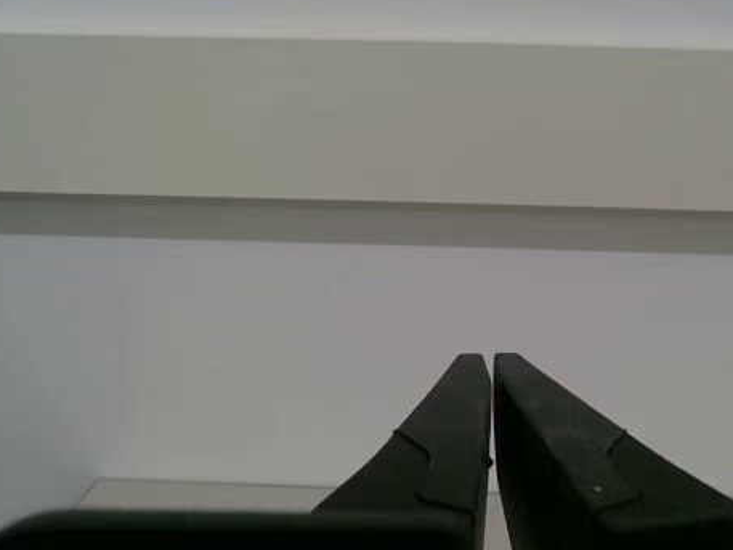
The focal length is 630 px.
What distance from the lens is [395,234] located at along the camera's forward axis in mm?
558

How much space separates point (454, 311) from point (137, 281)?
0.290 m

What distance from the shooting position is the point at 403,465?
6.5 cm

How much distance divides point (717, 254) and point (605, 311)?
11.1 cm

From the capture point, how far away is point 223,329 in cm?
60.0

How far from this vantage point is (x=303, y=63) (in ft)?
1.538

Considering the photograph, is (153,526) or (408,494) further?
(408,494)

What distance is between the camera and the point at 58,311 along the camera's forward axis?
61.0 cm

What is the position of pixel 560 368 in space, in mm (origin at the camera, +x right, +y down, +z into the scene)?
(183, 88, 580)

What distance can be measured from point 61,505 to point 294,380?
259 millimetres

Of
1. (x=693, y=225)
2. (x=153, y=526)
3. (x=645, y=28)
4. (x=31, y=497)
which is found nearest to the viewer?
(x=153, y=526)

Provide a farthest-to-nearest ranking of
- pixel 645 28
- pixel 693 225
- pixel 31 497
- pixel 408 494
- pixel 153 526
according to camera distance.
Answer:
pixel 31 497 > pixel 693 225 > pixel 645 28 > pixel 408 494 > pixel 153 526

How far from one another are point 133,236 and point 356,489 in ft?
1.840

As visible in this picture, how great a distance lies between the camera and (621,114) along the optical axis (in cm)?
46.0

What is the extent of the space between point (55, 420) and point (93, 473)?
6.6 centimetres

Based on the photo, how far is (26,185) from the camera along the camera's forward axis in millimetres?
525

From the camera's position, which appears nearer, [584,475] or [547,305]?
[584,475]

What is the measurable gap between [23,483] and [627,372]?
2.001ft

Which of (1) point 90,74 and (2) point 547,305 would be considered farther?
(2) point 547,305

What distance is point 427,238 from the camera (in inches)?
21.92

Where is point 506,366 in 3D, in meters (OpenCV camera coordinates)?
(0.022, 0.014, 0.096)

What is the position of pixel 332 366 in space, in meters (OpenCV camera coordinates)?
(-0.031, 0.086, 0.602)

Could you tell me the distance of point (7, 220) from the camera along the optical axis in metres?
0.587
